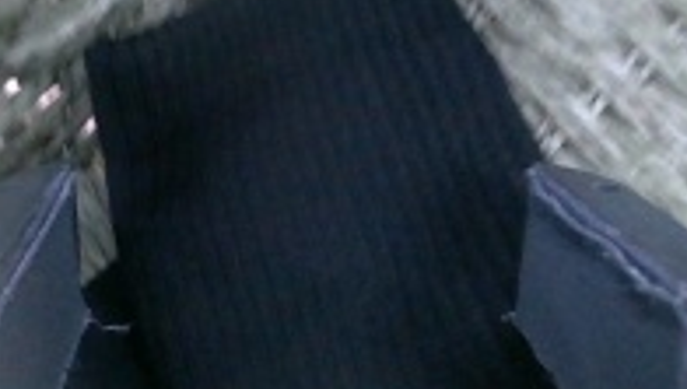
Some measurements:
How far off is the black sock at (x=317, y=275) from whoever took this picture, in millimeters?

125mm.

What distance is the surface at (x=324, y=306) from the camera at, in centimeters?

12.5cm.

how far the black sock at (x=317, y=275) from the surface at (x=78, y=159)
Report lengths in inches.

2.0in.

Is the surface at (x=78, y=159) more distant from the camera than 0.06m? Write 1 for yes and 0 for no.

1

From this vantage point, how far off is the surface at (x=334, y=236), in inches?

5.0in.

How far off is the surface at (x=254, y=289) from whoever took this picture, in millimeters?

124mm.

